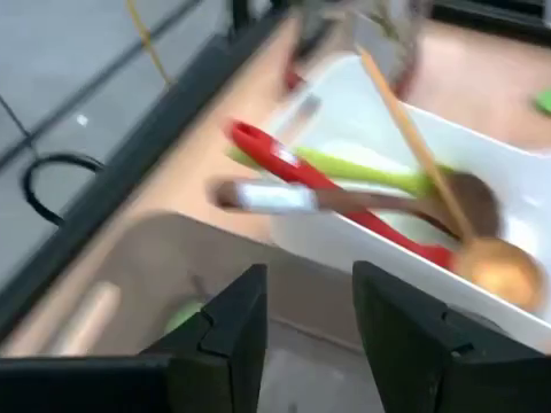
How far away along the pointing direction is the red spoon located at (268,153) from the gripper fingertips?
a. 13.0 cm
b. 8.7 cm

b

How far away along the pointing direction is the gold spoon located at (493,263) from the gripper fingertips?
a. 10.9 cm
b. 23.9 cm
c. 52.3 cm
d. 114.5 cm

a

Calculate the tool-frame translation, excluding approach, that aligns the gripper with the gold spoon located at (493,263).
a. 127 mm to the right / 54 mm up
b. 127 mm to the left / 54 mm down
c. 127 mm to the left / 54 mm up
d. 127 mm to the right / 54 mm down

d

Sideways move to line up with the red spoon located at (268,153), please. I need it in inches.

0.5 in to the left

